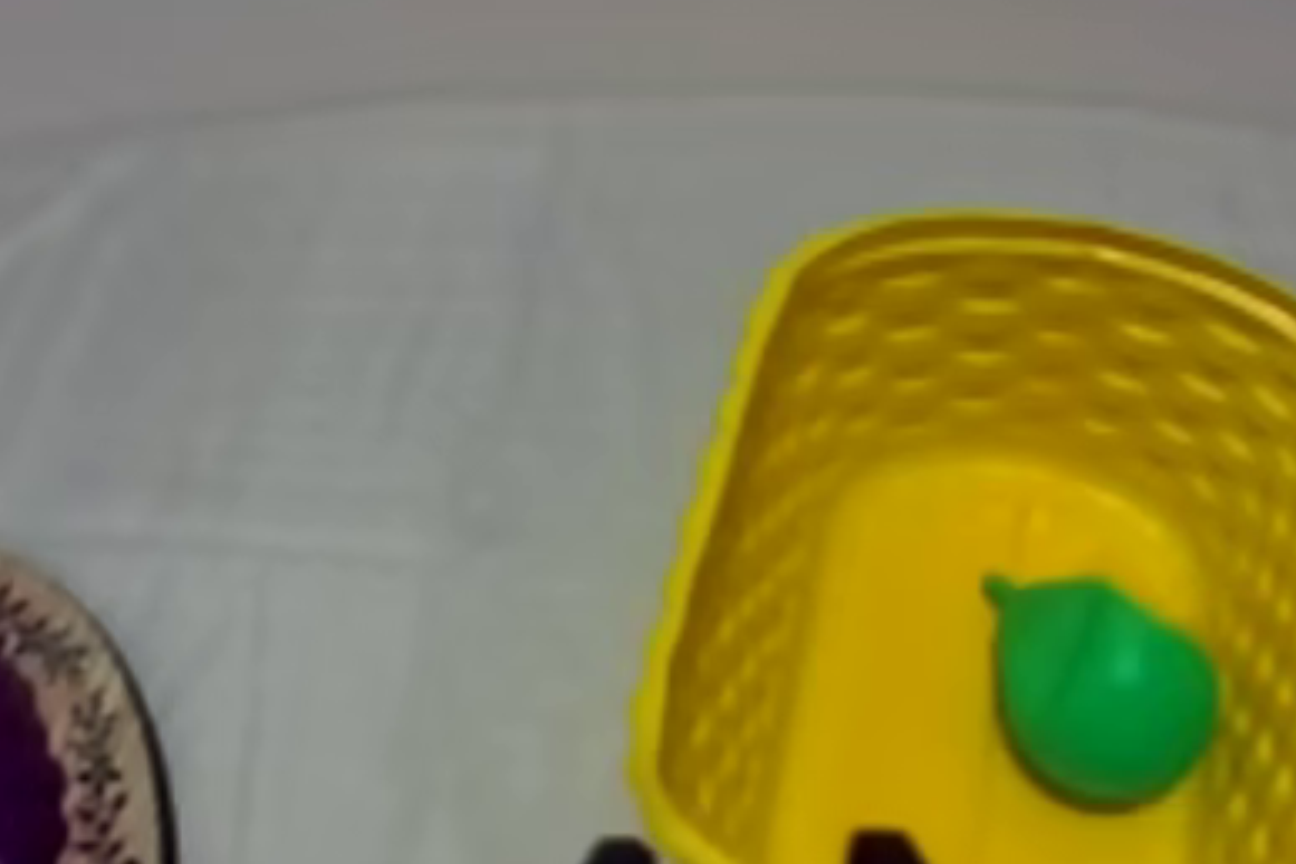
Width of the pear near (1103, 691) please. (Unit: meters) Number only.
0.061

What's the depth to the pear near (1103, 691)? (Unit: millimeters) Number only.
333

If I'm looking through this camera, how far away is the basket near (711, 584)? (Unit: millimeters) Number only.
317

